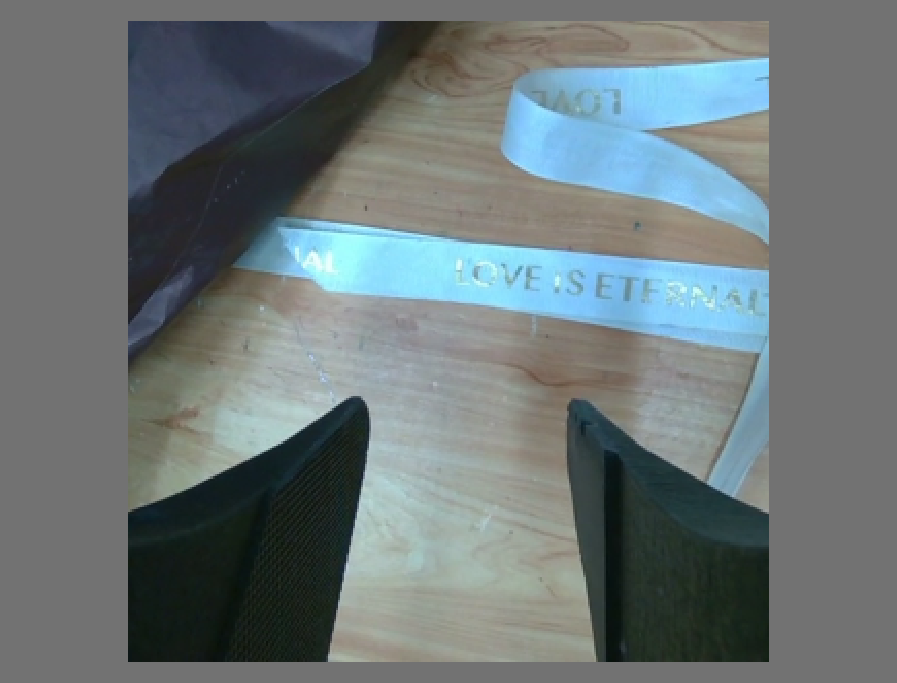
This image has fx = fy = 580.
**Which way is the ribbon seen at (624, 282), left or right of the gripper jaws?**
right

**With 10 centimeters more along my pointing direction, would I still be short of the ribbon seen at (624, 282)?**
No

